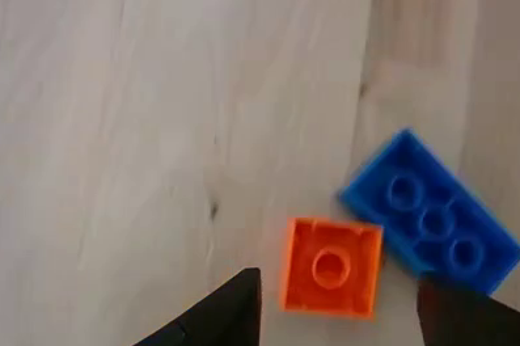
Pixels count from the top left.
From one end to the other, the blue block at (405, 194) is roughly 6.4 centimeters.
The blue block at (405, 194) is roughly 3.3 centimeters across.
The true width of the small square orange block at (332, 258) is 3.3 centimeters.
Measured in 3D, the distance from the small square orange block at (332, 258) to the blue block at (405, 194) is 3.5 centimeters.
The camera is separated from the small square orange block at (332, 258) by 14.6 centimeters.
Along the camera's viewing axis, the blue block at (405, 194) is 15.1 centimeters out.
